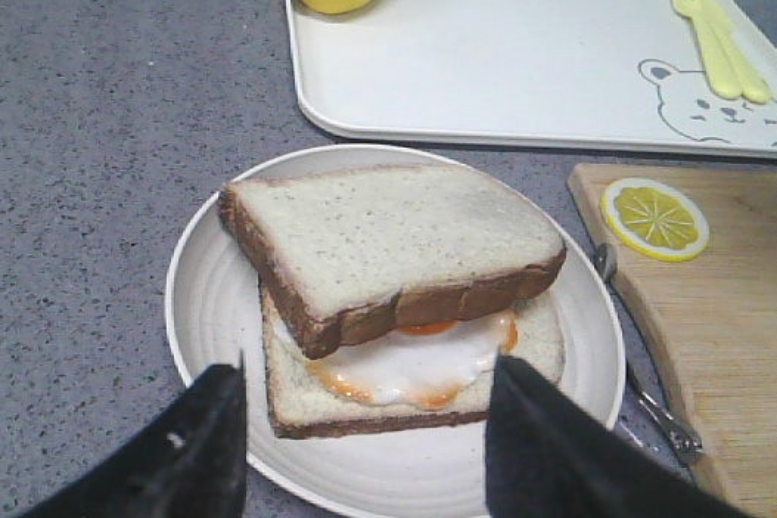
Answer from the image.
After a quarter turn clockwise of the image, which of the fried egg at x=419, y=365 or the sandwich lies closer to the right edge?
Answer: The sandwich
As a diptych made by cutting this image in two, which panel shows the part of the cutting board at x=734, y=322, left or right?
Answer: Right
